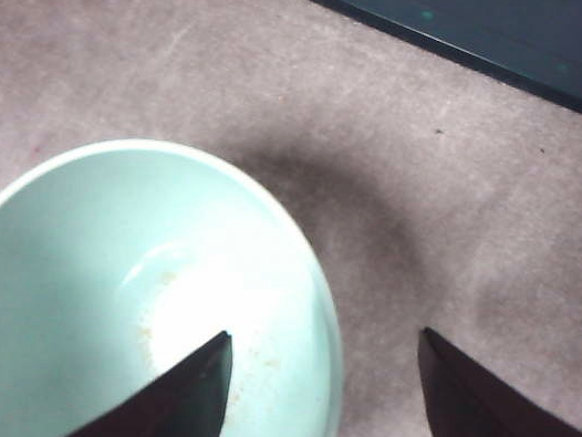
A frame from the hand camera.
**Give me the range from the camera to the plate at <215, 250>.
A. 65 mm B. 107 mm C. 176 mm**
C. 176 mm

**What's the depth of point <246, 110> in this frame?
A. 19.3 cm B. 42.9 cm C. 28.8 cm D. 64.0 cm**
A. 19.3 cm

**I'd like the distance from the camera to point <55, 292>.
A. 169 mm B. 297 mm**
A. 169 mm

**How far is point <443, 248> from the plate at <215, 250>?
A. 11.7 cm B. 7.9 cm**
B. 7.9 cm

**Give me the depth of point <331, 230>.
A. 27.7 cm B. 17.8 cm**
B. 17.8 cm

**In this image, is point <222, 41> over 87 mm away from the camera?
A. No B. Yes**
B. Yes

